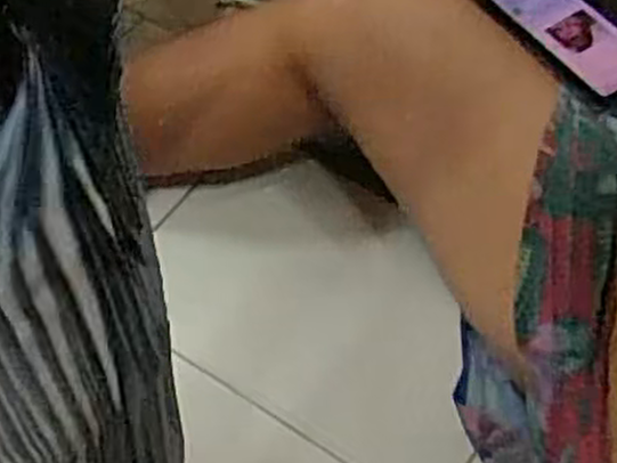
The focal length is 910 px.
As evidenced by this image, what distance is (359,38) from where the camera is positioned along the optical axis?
0.648m

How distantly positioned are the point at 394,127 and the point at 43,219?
493 millimetres

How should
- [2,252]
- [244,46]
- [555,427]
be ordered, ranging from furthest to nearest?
[244,46] → [555,427] → [2,252]

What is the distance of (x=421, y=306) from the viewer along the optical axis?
2.324 feet

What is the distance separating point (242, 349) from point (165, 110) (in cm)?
18.7

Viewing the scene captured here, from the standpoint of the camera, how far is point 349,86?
66.2 centimetres

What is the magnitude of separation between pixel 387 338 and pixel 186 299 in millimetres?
156

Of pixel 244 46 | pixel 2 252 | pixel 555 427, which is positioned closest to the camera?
pixel 2 252

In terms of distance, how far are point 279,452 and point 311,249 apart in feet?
0.557

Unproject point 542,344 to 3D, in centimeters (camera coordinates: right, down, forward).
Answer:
(14.4, 7.0, 57.4)

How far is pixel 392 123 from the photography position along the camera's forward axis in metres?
0.669

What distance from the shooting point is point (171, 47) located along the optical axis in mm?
662

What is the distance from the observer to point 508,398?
0.639m

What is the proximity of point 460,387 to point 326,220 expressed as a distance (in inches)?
7.00

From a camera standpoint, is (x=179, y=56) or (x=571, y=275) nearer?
(x=571, y=275)

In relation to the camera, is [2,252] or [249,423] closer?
[2,252]

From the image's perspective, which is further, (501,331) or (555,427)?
(501,331)

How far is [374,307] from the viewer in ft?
2.326

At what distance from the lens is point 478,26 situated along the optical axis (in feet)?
2.129

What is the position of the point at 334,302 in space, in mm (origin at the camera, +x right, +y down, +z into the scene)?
(20, 55, 710)

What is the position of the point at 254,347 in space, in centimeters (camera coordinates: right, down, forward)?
(-4.1, 8.8, 68.9)

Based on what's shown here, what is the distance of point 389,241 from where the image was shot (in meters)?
0.737

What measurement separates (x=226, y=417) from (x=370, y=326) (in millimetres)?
131
